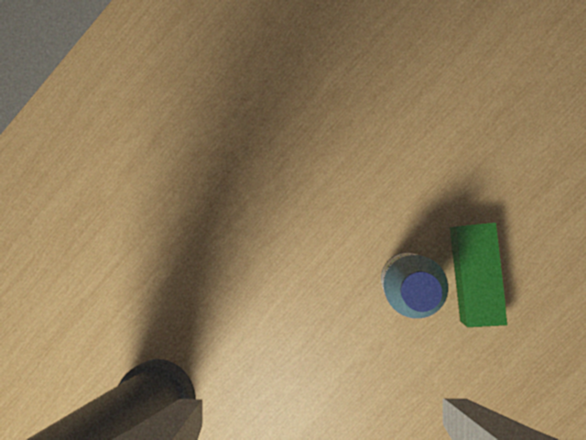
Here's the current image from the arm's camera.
- You're trying to reach the bottle. Move left or right?
= right
- Which would be closer to the fingertips, the spot at pixel column 325, row 59 or the block?
= block
- The spot at pixel column 488, row 156: left or right of the hand?
= right
- Side offset from my fingertips to the spot at pixel column 537, row 344 (mm)?
= right by 237
- fingertips to the bottle, forward component along the tool axis only (mm)? Just the number.
= 203
- Camera distance of the spot at pixel column 537, row 344 (mm)? Just the number.
= 445
